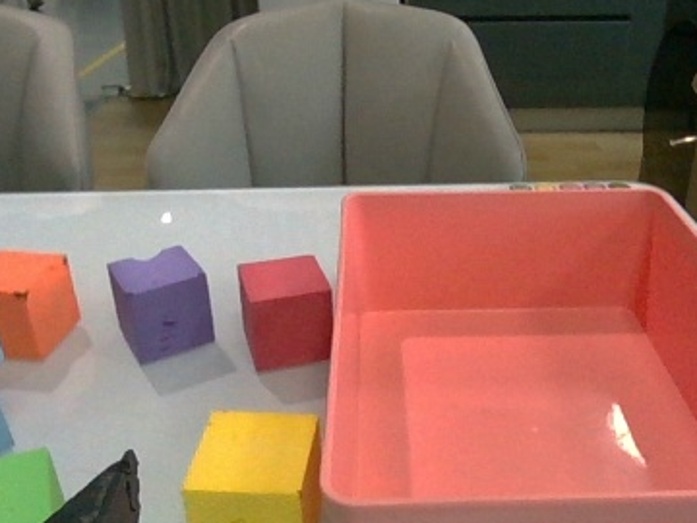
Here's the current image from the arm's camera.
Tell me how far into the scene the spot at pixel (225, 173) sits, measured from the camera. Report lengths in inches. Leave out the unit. 39.2
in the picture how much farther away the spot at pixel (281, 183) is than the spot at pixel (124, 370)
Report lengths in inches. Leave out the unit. 18.5
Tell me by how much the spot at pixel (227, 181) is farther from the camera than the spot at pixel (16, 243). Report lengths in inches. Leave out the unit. 8.5
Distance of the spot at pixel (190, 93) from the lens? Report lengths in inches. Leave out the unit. 37.4
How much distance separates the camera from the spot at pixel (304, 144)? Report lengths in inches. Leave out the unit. 41.0
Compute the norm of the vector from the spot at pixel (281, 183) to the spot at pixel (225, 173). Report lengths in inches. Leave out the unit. 3.4
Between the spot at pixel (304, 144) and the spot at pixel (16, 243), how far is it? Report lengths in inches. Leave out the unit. 15.8
